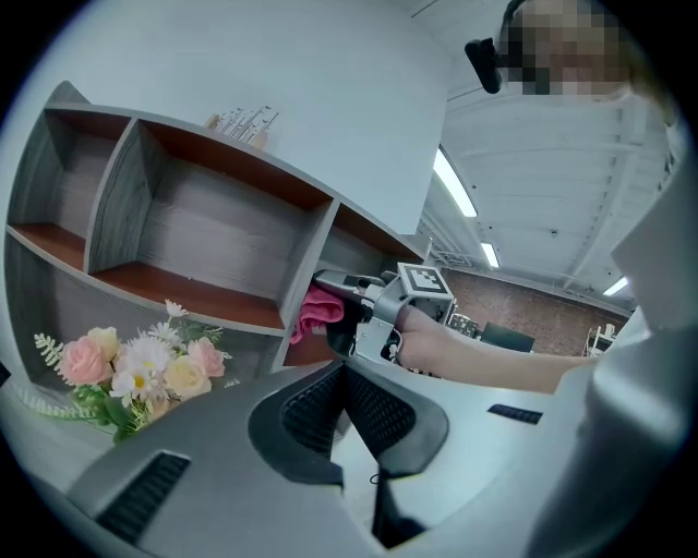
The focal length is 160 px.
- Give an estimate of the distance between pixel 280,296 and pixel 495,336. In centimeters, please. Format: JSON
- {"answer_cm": 238.3}
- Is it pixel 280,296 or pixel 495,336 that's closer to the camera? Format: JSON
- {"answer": "pixel 280,296"}
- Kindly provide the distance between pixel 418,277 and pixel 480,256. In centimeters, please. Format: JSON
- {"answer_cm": 518.7}
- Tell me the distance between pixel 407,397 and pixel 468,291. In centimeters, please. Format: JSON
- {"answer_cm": 597.8}
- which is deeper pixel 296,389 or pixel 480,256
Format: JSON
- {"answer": "pixel 480,256"}
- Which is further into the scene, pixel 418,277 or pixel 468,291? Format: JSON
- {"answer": "pixel 468,291"}
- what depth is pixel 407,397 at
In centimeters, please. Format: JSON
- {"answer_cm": 6.2}
